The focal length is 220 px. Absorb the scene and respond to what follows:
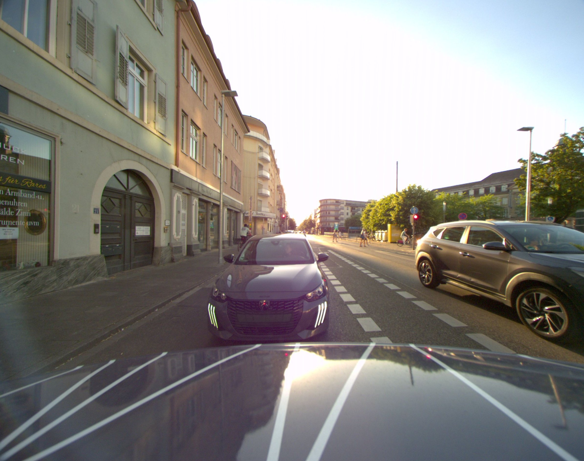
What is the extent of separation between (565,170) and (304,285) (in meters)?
19.5

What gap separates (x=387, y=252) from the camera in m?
16.6

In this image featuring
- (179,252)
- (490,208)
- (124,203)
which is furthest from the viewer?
(490,208)

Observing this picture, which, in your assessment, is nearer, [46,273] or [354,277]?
[46,273]

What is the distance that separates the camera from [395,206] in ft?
95.1

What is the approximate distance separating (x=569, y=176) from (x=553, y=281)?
16738mm

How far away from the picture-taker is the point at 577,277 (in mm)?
2552

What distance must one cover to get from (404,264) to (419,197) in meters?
19.6

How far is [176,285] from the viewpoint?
633cm

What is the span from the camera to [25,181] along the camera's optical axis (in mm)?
4803

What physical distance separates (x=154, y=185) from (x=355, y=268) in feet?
27.6

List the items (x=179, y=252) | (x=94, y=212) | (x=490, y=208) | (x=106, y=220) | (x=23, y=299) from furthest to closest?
(x=490, y=208)
(x=179, y=252)
(x=106, y=220)
(x=94, y=212)
(x=23, y=299)

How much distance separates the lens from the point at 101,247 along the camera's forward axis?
252 inches

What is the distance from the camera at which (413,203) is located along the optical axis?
27.8 m

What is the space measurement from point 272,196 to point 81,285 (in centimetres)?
4304

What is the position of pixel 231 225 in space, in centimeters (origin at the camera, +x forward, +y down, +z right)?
(1873, -44, -501)

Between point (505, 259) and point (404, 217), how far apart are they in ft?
82.1

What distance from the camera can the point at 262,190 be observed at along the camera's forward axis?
37720 mm

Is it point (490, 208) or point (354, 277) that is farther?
point (490, 208)

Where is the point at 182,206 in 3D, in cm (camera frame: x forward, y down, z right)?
(1062, -113, -511)

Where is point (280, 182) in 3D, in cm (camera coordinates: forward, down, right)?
(6936, -1494, -326)

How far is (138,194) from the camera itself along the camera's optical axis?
8.08 metres

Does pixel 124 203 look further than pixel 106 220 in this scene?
Yes
